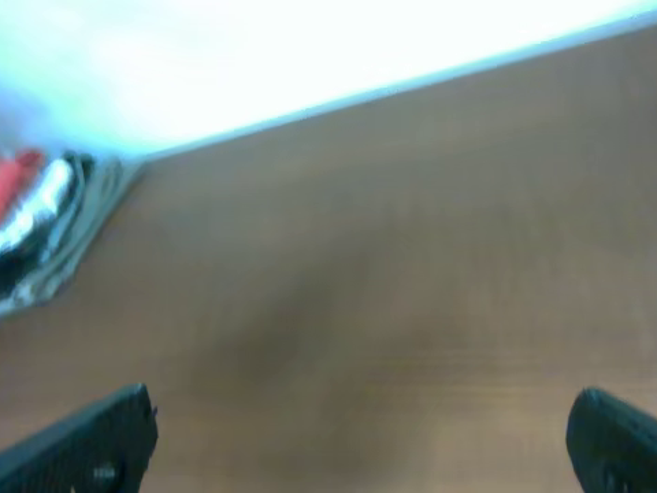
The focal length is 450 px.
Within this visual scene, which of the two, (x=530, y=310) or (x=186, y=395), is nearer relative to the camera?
(x=530, y=310)

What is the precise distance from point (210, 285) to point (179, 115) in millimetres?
334

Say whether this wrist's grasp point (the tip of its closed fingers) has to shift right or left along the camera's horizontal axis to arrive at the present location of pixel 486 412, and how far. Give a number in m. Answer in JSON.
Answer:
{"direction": "right", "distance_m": 0.094}

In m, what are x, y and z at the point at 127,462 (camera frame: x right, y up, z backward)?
(-0.038, -0.041, -0.088)

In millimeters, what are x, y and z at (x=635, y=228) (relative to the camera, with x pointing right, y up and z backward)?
(231, 14, -315)

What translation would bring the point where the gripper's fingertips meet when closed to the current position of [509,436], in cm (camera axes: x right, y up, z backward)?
(10.4, -8.1, -16.8)

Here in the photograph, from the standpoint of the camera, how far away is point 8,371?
520 millimetres

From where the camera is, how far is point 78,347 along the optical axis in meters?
0.499

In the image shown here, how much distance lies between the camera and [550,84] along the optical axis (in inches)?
18.34

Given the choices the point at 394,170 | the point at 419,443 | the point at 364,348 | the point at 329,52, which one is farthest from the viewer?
the point at 329,52

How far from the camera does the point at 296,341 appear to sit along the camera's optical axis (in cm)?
37.9

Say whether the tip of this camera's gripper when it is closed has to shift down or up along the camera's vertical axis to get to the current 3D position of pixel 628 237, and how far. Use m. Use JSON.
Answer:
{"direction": "up", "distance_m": 0.041}

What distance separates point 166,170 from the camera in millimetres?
703

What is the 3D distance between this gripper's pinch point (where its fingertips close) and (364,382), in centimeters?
24.2

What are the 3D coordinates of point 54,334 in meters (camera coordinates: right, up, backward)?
(-0.314, -0.101, -0.532)

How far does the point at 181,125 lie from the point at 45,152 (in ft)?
0.910

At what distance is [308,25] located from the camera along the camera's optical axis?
1.798 ft

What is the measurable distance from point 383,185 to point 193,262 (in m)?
0.232

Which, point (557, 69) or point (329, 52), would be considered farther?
point (329, 52)

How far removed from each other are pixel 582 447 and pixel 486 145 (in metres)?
0.400

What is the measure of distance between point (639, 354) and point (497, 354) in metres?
0.086

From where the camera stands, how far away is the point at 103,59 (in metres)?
0.636

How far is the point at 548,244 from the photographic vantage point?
13.31 inches

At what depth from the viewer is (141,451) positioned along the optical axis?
0.306ft

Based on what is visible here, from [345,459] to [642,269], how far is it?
0.798 ft

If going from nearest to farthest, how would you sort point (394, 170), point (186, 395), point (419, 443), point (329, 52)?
point (419, 443), point (186, 395), point (394, 170), point (329, 52)

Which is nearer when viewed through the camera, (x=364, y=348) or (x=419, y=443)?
(x=419, y=443)
